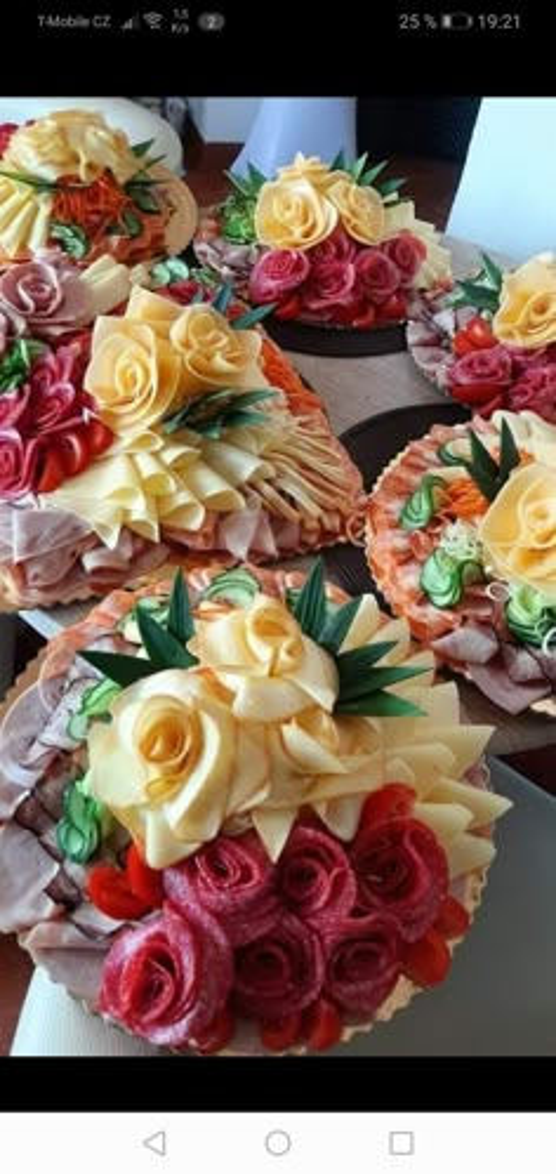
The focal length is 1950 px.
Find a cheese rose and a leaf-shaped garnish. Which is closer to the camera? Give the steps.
Cheese rose: at (175, 762), depth: about 118.5 cm
Leaf-shaped garnish: at (488, 465), depth: about 151.8 cm
Compare the depths: 118.5 < 151.8
Answer: cheese rose
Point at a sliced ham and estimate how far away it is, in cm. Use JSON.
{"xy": [69, 958], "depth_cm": 123.5}
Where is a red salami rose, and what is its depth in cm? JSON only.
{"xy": [168, 977], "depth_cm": 118.0}
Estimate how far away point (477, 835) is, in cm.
131.2
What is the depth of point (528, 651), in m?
1.47
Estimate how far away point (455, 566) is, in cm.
149.6
